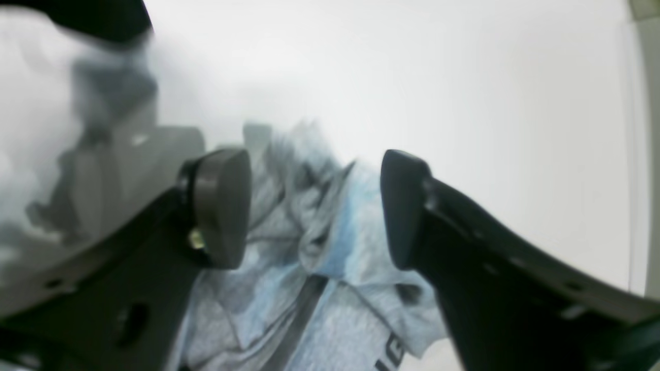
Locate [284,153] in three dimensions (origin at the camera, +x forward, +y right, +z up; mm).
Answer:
(216, -35, 25)

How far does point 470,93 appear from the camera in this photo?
0.881 ft

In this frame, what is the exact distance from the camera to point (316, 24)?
0.219m

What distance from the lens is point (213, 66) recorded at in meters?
0.195

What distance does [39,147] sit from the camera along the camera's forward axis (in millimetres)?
168

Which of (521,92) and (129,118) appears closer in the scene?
(129,118)

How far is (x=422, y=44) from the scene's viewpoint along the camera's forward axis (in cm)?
24.7

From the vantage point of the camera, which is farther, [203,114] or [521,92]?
[521,92]

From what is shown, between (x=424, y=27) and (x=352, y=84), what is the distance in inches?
3.38

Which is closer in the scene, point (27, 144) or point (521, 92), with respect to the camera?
point (27, 144)

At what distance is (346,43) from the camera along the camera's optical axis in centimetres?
22.7

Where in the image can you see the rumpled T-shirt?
(310, 289)

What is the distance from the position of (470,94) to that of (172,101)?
25.3 cm

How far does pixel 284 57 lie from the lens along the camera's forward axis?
21.2 cm

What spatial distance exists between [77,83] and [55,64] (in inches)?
0.56

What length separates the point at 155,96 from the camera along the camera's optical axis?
0.182 metres

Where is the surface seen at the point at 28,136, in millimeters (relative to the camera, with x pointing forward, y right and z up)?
(165, -180, 29)

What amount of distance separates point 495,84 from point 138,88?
0.304 meters
